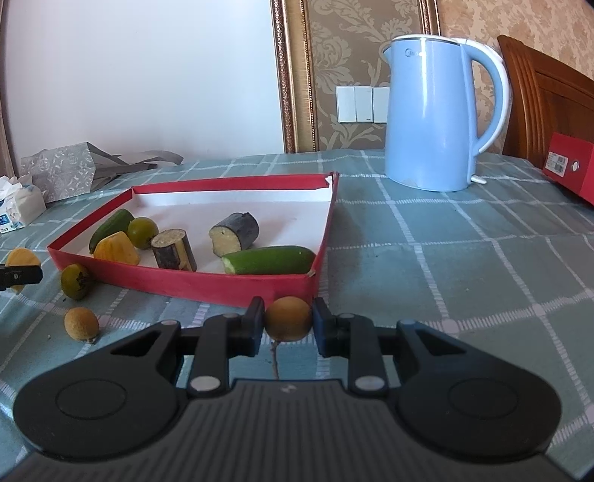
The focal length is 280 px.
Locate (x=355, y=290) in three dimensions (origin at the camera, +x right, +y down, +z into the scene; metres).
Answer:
(0.045, 0.038, 0.210)

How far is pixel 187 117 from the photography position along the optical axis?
708 millimetres

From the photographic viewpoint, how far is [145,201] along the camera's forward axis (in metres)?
0.390

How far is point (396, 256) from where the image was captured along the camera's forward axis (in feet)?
0.795

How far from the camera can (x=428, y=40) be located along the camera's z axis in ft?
0.930

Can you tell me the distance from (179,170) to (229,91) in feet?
0.923

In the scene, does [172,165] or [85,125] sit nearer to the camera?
[172,165]

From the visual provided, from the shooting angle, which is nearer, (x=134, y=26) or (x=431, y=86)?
(x=431, y=86)

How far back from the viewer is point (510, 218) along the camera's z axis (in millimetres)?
286

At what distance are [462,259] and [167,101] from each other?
0.815 m

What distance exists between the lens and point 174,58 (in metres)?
0.617

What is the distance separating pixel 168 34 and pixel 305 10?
40.0cm

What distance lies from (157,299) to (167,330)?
15.3 cm

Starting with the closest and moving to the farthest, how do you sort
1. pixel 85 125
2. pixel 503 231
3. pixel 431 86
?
pixel 503 231 < pixel 431 86 < pixel 85 125

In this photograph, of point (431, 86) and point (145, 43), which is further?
point (145, 43)

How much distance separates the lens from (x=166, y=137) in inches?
29.02

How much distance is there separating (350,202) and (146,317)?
0.271m

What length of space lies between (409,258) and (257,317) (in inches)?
6.92

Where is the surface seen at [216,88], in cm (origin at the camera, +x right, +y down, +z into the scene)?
(-21.8, -41.7, 66.7)

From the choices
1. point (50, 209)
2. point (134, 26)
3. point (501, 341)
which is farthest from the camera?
point (134, 26)

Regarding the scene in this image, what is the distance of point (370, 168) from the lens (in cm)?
46.6

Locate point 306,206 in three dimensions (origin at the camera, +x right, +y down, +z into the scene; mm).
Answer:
(12, -41, 331)

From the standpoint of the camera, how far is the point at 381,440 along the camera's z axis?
0.040 m
